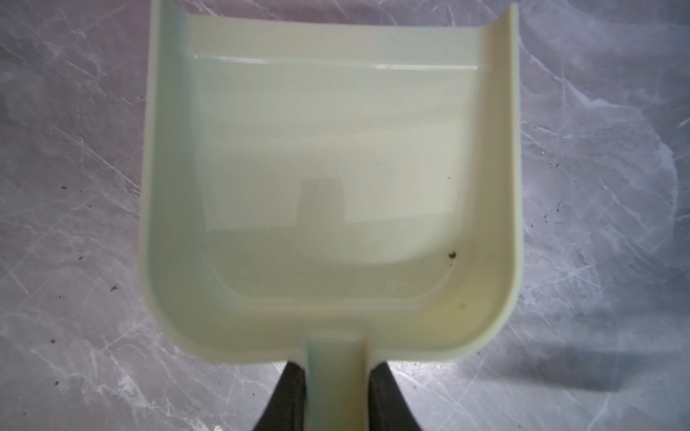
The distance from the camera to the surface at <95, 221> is 0.17 m.
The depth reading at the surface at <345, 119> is 0.13 m.
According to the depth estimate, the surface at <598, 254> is 0.17 m from the camera.
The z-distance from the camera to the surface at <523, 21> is 0.17 m.
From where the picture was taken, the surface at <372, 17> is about 0.16 m away.
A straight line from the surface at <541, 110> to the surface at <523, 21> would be 0.06 m long.
